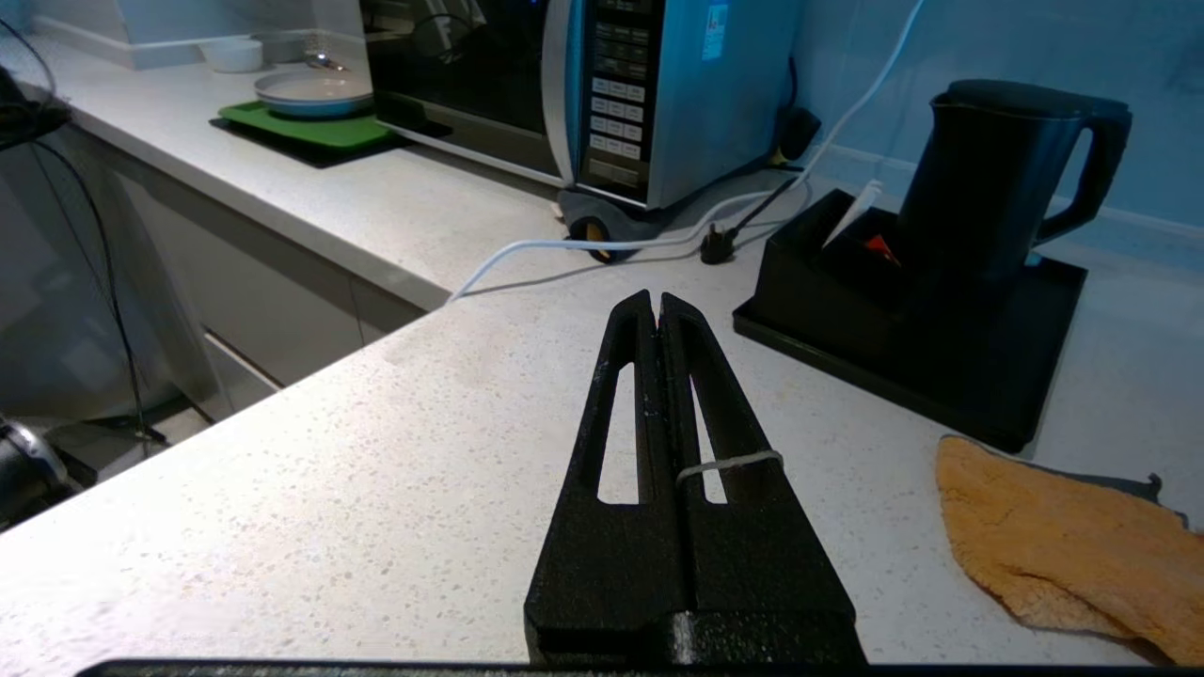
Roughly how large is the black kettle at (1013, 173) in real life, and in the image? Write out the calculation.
Actual span ≈ 18.5 cm
Edges: (982, 281), (1039, 86)
Span in pixels = √((1039 - 982)² + (281 - 86)²) = 203 px
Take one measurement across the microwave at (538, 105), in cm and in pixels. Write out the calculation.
Actual span ≈ 57.2 cm
Edges: (376, 105), (781, 105)
Span in pixels = 781 - 376 = 405 px
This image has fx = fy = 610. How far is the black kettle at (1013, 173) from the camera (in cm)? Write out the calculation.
Distance = focal length · actual span / span in pixels = 610 · 18.5 / 203 = 55.6 cm
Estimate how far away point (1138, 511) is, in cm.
38.3
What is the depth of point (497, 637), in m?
0.31
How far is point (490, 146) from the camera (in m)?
0.79
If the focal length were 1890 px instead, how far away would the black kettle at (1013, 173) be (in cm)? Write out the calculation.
Distance = focal length · actual span / span in pixels = 1890 · 18.5 / 203 = 172.2 cm
